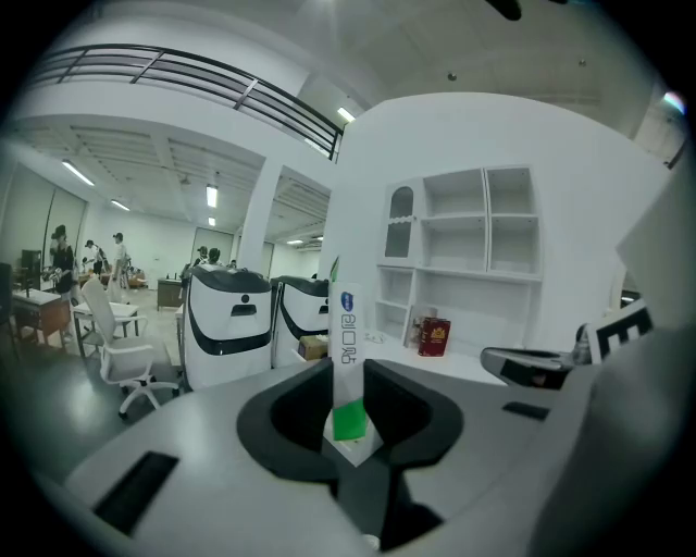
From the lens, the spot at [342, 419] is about 9.3 centimetres away.
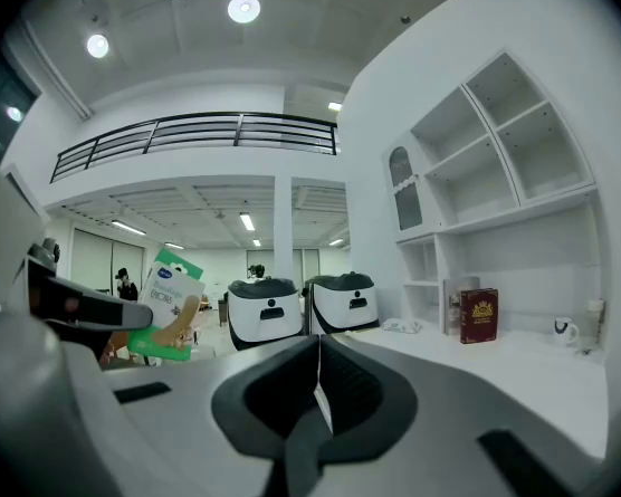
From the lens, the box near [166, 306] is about 16.9 centimetres away.
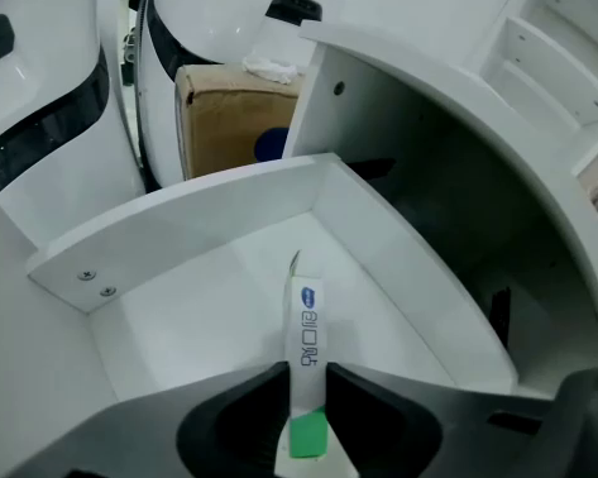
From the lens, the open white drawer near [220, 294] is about 16.5 centimetres away.
